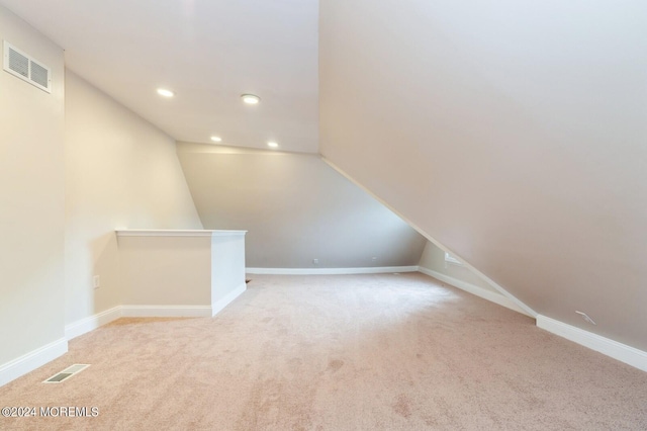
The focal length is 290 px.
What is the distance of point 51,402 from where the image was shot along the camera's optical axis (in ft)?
5.20

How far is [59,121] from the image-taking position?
2.12 meters

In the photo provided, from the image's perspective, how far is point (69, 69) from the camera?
96.7 inches

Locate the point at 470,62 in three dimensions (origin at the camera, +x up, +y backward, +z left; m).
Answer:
(0.62, -1.15, -0.59)

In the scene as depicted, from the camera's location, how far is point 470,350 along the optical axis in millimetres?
2359

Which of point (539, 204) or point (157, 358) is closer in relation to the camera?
point (539, 204)

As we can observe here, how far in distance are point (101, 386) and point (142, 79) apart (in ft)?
7.82

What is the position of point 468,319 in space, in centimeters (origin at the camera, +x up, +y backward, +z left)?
(-117, -321, -163)

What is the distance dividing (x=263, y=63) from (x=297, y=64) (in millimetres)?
257

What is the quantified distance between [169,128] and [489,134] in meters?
3.92

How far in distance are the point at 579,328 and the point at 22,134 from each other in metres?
4.55

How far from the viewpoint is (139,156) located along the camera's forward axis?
348 centimetres

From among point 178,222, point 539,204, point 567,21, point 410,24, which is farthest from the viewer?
point 178,222

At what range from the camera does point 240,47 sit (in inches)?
76.0

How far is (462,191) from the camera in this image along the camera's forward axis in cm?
201

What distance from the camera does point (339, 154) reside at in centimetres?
362

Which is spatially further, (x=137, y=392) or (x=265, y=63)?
(x=265, y=63)

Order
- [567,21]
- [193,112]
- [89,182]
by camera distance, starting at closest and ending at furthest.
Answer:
[567,21]
[89,182]
[193,112]

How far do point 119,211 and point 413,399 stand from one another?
10.8 ft

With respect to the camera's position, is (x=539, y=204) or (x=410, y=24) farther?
(x=539, y=204)

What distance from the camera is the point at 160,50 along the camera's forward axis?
203cm

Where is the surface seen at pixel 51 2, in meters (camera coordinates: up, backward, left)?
(1.25, -1.67, 1.60)

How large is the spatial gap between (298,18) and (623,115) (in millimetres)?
1547
